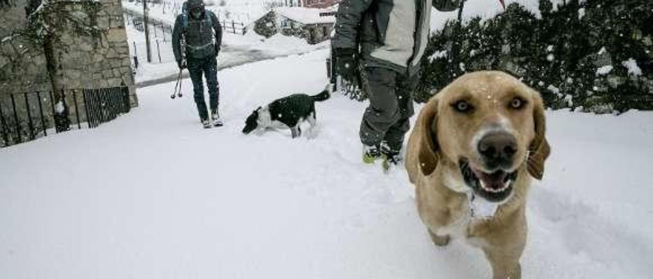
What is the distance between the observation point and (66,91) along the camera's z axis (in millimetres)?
9938

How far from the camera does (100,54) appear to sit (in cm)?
1089

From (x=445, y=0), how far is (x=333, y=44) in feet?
3.79

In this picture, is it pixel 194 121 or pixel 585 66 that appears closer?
pixel 585 66

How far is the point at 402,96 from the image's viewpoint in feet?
13.2

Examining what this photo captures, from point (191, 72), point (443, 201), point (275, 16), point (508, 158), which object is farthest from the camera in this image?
point (275, 16)

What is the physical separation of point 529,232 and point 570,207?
1.31 feet

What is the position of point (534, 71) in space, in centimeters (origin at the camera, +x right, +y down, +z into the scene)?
(232, -76, 498)

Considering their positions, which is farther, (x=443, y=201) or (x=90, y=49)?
(x=90, y=49)

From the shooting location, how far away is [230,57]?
2714 centimetres

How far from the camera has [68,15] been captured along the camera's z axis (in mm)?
7387

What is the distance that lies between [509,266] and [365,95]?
634 centimetres

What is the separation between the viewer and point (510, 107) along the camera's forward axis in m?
1.75

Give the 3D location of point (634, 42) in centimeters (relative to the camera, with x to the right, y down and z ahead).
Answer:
(284, -90, 412)

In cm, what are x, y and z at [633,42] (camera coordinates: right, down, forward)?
(284, -90, 412)

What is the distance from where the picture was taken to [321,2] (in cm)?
4697

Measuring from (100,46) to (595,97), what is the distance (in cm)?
1058

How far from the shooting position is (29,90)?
9961 mm

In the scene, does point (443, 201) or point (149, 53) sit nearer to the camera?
point (443, 201)

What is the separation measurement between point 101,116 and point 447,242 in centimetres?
797

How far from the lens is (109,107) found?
364 inches

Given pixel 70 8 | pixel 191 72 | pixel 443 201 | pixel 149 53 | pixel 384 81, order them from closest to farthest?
pixel 443 201 → pixel 384 81 → pixel 191 72 → pixel 70 8 → pixel 149 53

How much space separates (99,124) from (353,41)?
6457mm
